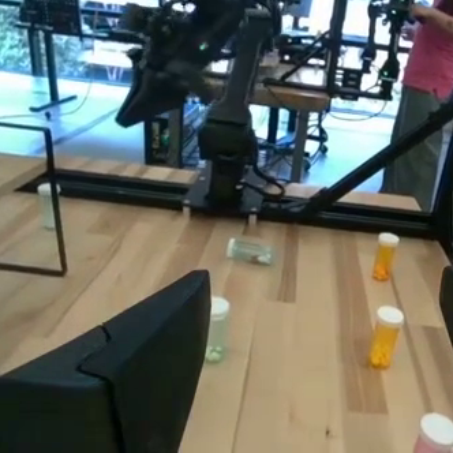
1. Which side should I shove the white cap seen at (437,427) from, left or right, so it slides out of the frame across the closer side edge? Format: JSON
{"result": "left"}
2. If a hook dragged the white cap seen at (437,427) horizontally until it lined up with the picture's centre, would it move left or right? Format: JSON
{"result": "left"}
